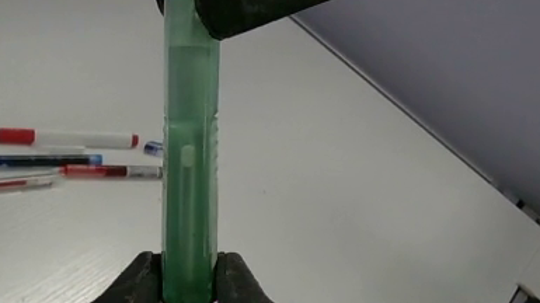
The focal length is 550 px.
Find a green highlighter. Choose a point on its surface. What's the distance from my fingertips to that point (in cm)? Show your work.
Where the fingertips would meet: pixel (189, 262), depth ≈ 14.9 cm
Green highlighter: pixel (190, 48), depth ≈ 11.7 cm
Ahead = object depth - fingertip depth = 11.7 - 14.9 = -3.2 cm
Right of the fingertips ≈ 0.1 cm
Down from the fingertips ≈ -4.9 cm
Total distance = √(ahead² + right² + down²) = √((-3.2)² + 0.1² + (-4.9)²) = 5.9 cm
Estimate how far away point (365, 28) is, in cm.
75.8
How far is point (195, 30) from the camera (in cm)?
11.8
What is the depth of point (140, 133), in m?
0.52
